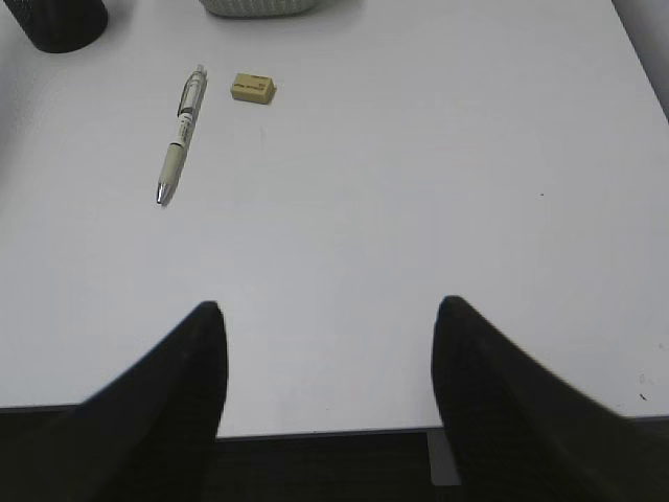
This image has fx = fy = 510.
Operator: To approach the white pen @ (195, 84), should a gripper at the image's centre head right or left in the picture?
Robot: left
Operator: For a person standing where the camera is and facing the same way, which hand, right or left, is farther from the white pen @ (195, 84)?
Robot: right
